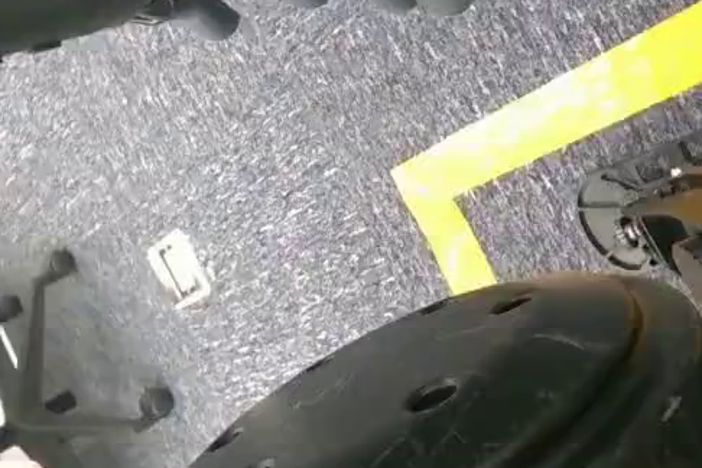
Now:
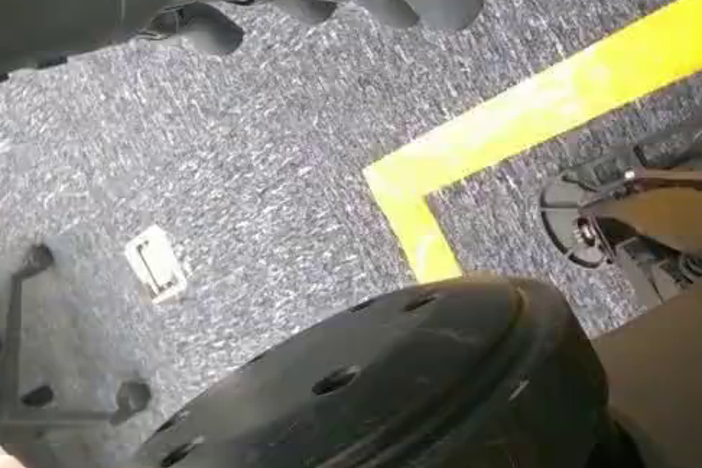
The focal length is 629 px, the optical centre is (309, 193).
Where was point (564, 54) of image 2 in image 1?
[602, 47]
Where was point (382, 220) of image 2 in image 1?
[410, 222]
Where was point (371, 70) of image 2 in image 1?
[399, 68]
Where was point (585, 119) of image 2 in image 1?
[625, 115]
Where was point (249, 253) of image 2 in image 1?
[273, 257]
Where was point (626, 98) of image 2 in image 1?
[669, 93]
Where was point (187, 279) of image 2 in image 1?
[210, 284]
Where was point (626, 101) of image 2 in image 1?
[669, 96]
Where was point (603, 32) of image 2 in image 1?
[644, 24]
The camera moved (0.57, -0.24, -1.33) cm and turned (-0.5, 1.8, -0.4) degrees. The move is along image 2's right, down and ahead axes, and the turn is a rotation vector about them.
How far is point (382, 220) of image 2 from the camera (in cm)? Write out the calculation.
Same point in image 1: (410, 222)
Lens distortion: small
Without the rotation = (410, 222) rotated by (0.5, -1.8, 0.4) degrees = (390, 217)
Disparity in x = 390 - 382 = 8 px, too small to triangulate
Depth by eye ~ 49.7 cm
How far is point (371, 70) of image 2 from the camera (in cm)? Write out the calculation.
Same point in image 1: (399, 68)
Lens distortion: small
Without the rotation = (399, 68) rotated by (0.5, -1.8, 0.4) degrees = (380, 63)
Disparity in x = 380 - 371 = 9 px, too small to triangulate
Depth by eye ~ 47.7 cm
